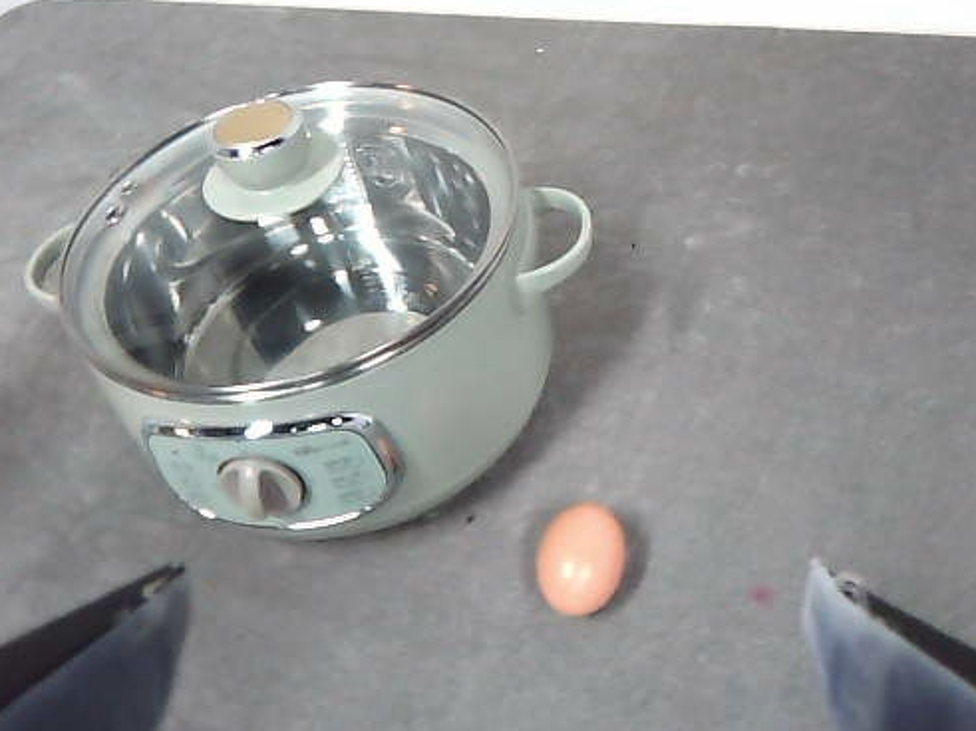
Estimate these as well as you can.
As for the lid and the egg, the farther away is the lid.
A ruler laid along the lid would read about 9 in.
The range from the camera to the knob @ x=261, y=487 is 16 in.
